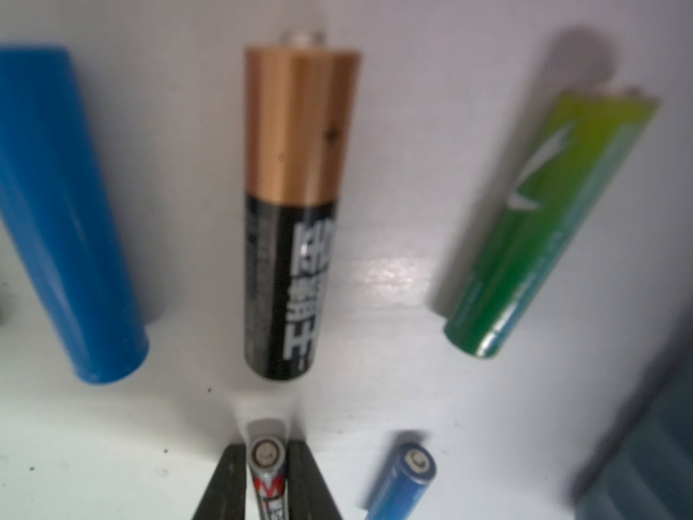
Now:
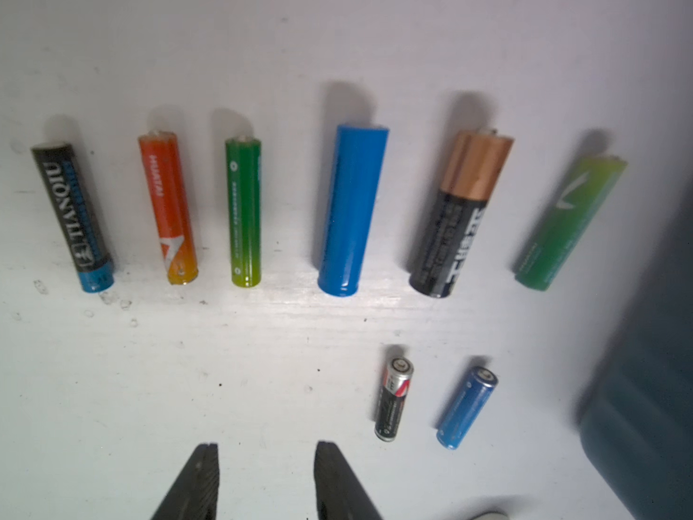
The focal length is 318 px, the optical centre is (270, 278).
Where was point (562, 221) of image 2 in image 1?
[516, 235]
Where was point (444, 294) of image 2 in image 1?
[292, 374]
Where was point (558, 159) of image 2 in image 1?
[505, 105]
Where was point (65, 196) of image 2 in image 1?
out of view
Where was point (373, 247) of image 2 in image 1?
[175, 285]
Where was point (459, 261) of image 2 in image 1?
[299, 323]
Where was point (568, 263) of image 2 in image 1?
[544, 301]
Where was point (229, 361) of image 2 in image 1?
[25, 441]
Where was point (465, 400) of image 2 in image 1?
[391, 491]
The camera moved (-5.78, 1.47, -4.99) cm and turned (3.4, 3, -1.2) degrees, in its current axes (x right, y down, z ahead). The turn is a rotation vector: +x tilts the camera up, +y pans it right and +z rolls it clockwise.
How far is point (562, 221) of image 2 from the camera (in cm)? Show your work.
Match in image 1: (516, 235)
Lens distortion: small
With the camera's turn undone = (516, 235) rotated by (-3.4, -3, 1.2) degrees = (490, 260)
Shift in x = 490 - 562 = -72 px
Pixels from centre = 490 - 270 = 220 px
Depth = (focal length * move right - pixels from centre * move ahead) / shift = (318 * (-5.78) - 220 * (-4.99)) / (-72) = (-1838.04 - (-1097.8)) / (-72) = -740.24 / (-72) = 10.3 cm
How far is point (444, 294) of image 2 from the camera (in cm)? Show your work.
Match in image 1: (292, 374)
Lens distortion: small
With the camera's turn undone = (292, 374) rotated by (-3.4, -3, 1.2) degrees = (273, 395)
Shift in x = 273 - 444 = -171 px
Pixels from centre = 273 - 270 = 3 px
Depth = (focal length * move right - pixels from centre * move ahead) / shift = (318 * (-5.78) - 3 * (-4.99)) / (-171) = (-1838.04 - (-14.97)) / (-171) = -1823.07 / (-171) = 10.7 cm
